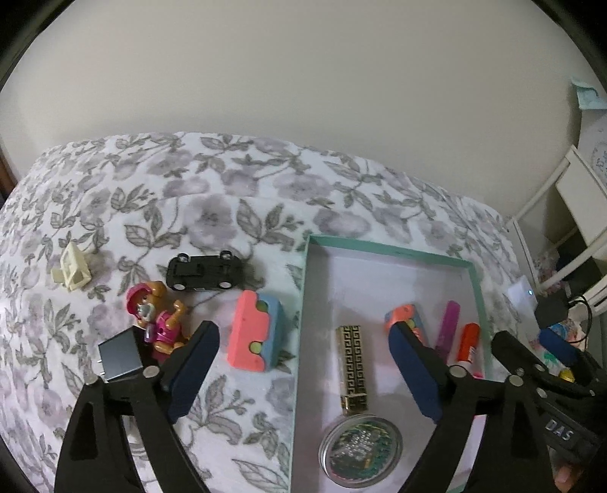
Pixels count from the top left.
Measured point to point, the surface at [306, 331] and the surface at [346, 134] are 12.1 in apart.
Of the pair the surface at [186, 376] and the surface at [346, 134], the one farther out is the surface at [346, 134].
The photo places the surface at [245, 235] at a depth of 9.8 in.
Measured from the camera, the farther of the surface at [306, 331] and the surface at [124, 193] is the surface at [124, 193].
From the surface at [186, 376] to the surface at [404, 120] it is 16.2 in.
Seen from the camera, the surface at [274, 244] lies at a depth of 9.8 in.
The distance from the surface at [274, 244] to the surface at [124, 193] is 9.4 in.
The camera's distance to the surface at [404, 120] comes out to 11.8 in.
